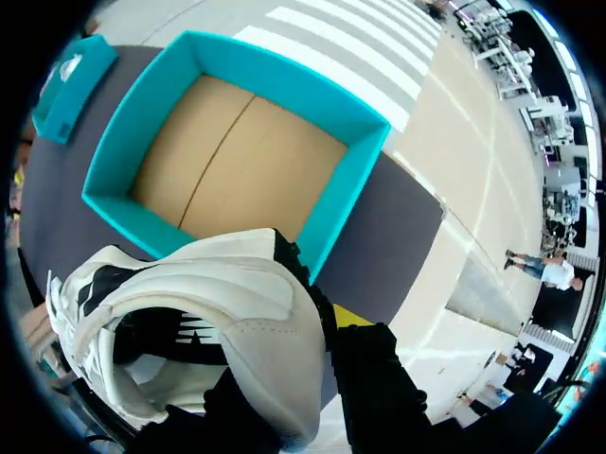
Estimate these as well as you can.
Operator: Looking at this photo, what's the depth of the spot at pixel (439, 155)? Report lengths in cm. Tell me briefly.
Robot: The spot at pixel (439, 155) has a depth from the camera of 138.3 cm.
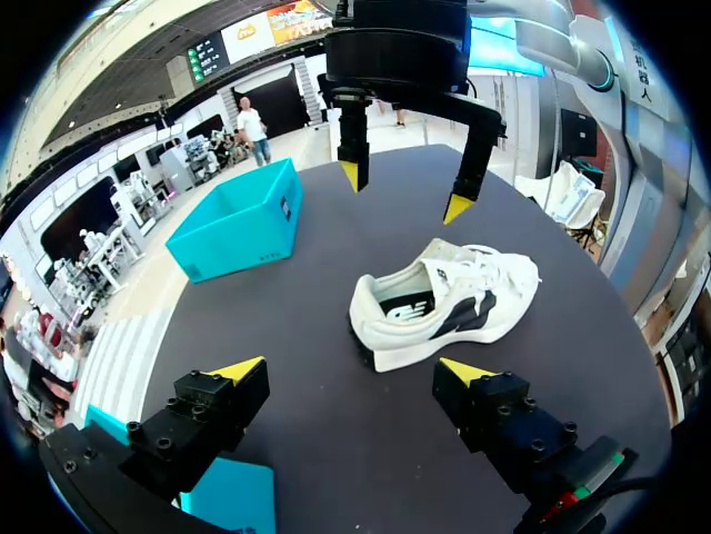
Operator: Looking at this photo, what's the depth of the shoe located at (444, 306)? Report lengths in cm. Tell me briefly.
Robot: The shoe located at (444, 306) has a depth from the camera of 22.8 cm.
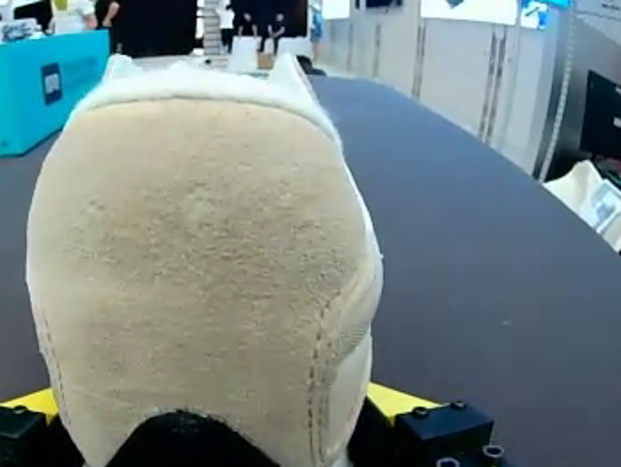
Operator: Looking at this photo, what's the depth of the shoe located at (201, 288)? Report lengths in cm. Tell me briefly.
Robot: The shoe located at (201, 288) has a depth from the camera of 5.9 cm.
